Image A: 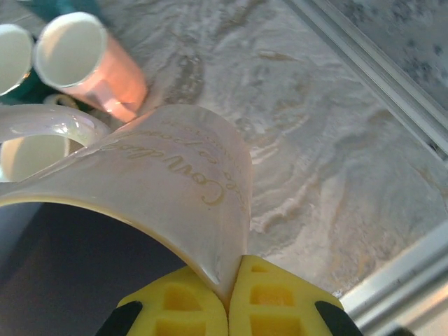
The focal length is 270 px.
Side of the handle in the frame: left.
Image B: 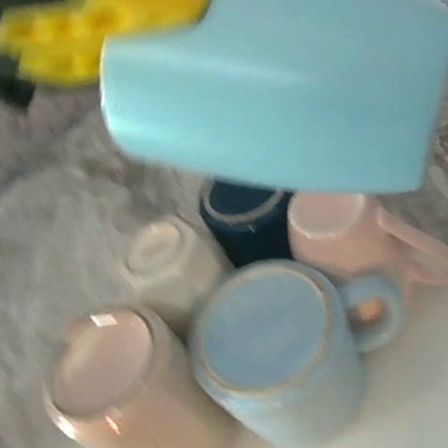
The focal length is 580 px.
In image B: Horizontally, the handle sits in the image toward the right.
